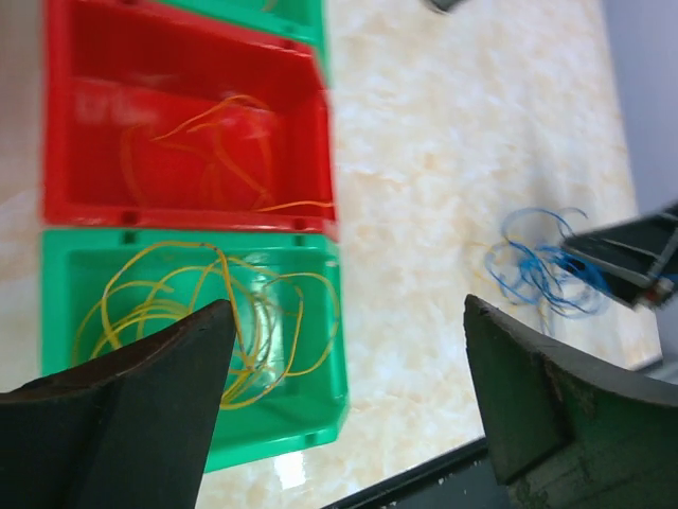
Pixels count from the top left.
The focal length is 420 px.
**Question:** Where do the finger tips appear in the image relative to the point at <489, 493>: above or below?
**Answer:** above

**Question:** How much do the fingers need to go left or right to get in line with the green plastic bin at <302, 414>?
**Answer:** left 2.7 cm

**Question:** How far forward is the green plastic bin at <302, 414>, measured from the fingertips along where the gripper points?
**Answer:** approx. 0.8 cm

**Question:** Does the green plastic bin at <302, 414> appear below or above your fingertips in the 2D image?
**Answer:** below

